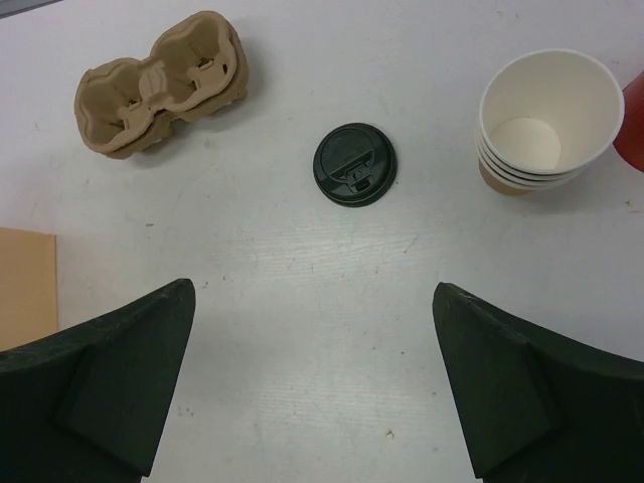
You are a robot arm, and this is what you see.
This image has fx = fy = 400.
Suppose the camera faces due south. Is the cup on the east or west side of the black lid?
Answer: west
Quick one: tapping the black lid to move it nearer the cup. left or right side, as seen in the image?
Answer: left
